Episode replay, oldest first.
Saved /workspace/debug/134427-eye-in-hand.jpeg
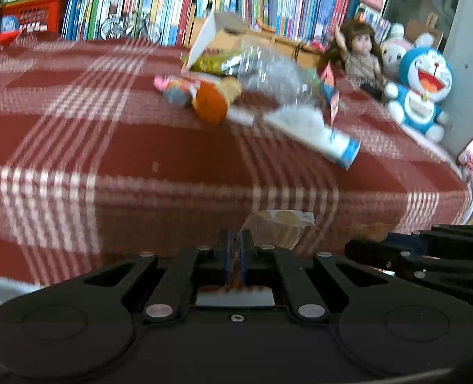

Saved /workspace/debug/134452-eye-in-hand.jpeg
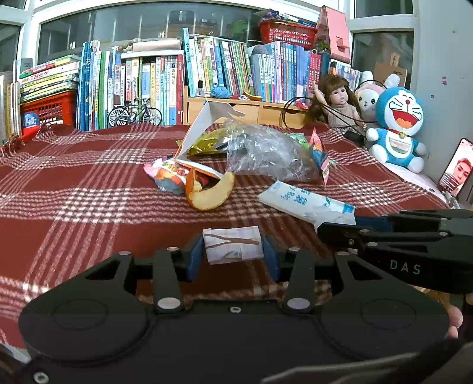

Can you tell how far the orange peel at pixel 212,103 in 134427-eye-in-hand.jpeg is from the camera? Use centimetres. Approx. 24.8 cm
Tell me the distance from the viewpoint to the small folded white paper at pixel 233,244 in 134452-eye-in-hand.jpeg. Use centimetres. Approx. 14.7 cm
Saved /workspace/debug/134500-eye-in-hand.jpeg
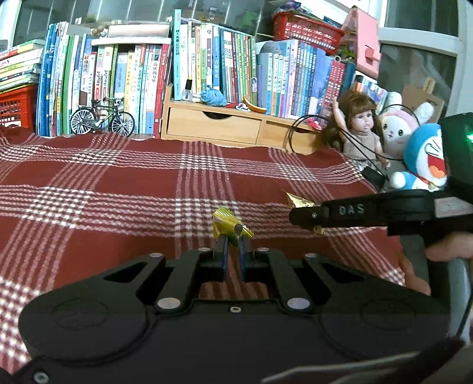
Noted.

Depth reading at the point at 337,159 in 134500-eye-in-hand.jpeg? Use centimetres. Approx. 52.7 cm
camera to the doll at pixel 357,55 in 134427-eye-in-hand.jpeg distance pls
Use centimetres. Approx. 62.8 cm
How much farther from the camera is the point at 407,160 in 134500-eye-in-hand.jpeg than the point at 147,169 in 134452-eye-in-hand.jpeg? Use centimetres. 12.8 cm
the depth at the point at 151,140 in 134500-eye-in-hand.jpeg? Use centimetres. Approx. 45.2 cm
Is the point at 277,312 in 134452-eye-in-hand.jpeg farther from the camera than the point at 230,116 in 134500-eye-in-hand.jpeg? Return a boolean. False
